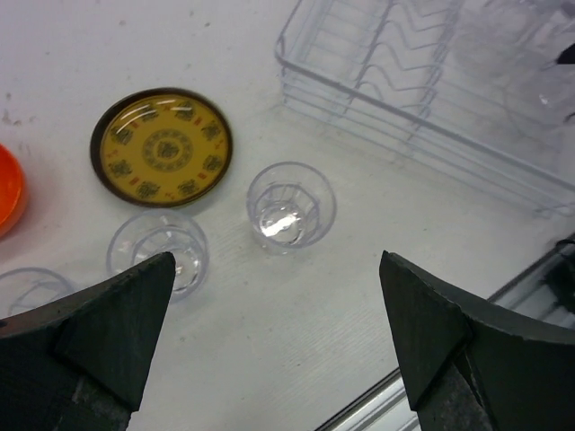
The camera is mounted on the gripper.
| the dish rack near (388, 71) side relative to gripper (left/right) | right |
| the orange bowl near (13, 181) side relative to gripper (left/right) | left |
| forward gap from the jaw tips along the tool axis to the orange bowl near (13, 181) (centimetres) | 17.7 |
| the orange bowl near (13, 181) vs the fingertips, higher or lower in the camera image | higher |
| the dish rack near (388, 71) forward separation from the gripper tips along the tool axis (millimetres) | 397 |
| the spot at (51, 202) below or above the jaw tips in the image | above |
